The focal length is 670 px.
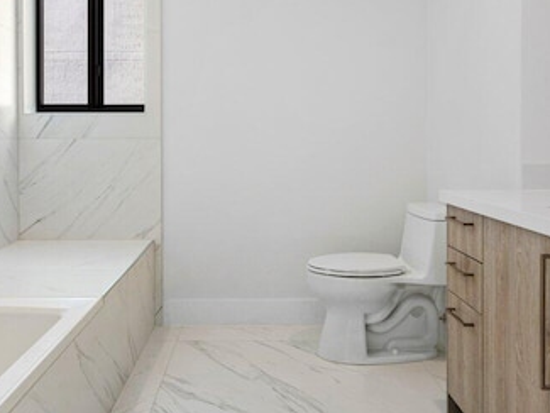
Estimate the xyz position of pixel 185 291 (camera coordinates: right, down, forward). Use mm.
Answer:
(-473, 445, 3554)

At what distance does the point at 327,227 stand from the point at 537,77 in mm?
1498

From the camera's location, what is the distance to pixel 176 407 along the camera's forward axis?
8.23ft

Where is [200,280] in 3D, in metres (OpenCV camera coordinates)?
(-0.39, 0.38, 3.55)

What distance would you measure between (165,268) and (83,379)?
1463mm

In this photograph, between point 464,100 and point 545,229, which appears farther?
point 464,100

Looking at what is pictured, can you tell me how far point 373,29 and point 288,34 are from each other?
17.5 inches

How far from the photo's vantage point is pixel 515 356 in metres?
1.73

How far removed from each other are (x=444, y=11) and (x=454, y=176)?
807 mm

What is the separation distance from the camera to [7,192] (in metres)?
3.32

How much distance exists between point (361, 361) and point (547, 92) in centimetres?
139

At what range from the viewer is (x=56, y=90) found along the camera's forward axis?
11.9 ft

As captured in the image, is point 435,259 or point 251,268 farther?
point 251,268

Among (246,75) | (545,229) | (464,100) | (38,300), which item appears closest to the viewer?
(545,229)

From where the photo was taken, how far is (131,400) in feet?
8.43

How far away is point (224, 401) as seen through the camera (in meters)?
2.56

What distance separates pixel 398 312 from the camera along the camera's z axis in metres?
3.08

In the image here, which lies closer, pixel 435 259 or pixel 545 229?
pixel 545 229

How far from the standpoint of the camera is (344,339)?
118 inches

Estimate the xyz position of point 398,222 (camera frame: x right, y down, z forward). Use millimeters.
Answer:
(646, 80, 3529)

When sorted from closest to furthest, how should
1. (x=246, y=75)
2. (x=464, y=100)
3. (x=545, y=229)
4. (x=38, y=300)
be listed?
(x=545, y=229) < (x=38, y=300) < (x=464, y=100) < (x=246, y=75)

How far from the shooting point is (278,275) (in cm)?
355

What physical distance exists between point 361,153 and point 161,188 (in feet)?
3.49
